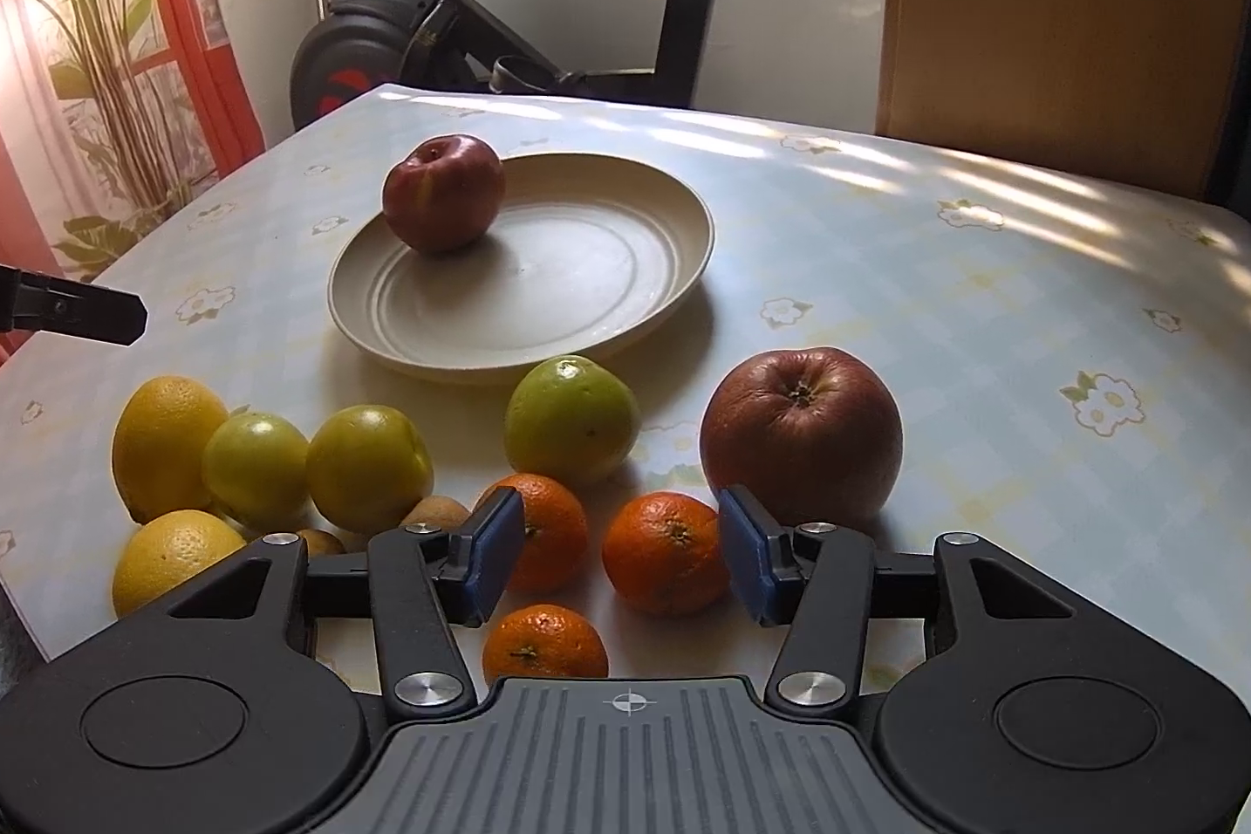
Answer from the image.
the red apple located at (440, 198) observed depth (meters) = 0.325
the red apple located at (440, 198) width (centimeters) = 7.1
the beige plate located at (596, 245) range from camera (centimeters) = 35.0
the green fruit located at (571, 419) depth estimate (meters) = 0.212
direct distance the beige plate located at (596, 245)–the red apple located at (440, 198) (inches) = 3.4
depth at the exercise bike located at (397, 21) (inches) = 36.7
